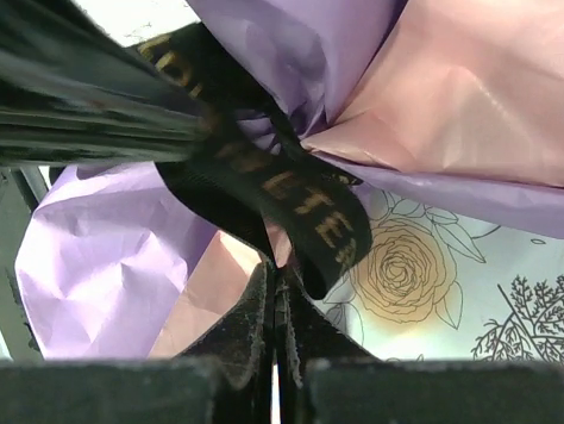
Question: distance camera the surface at (525, 251)
Options: 24.0 centimetres | 14.1 centimetres
Answer: 14.1 centimetres

Question: I want the depth gap: how far behind the surface at (55, 95) is the surface at (277, 147)?
Options: 5.2 centimetres | 8.5 centimetres
Answer: 5.2 centimetres

Question: Give me the depth of the surface at (254, 281).
Options: 21.5 centimetres | 12.7 centimetres
Answer: 12.7 centimetres

Question: what depth is the surface at (463, 99) at
Options: 9.8 centimetres | 40.8 centimetres | 20.0 centimetres | 4.8 centimetres
Answer: 9.8 centimetres

Question: From the camera, how far is the surface at (537, 51)?
Options: 7.8 centimetres | 11.5 centimetres | 5.3 centimetres
Answer: 7.8 centimetres

Question: In three-dimensional space, how far apart are the surface at (277, 147) and the surface at (525, 251)?
Options: 8.2 centimetres | 5.5 centimetres | 3.7 centimetres | 12.2 centimetres
Answer: 8.2 centimetres

Question: If you stretched a string from the surface at (67, 199) straight to the surface at (537, 51), how long would it be?
Options: 13.2 centimetres | 26.8 centimetres | 54.3 centimetres
Answer: 13.2 centimetres

Question: What's the length of the vector from the surface at (254, 281) to the surface at (55, 95)?
Options: 6.7 centimetres | 17.1 centimetres | 27.3 centimetres | 10.7 centimetres
Answer: 6.7 centimetres

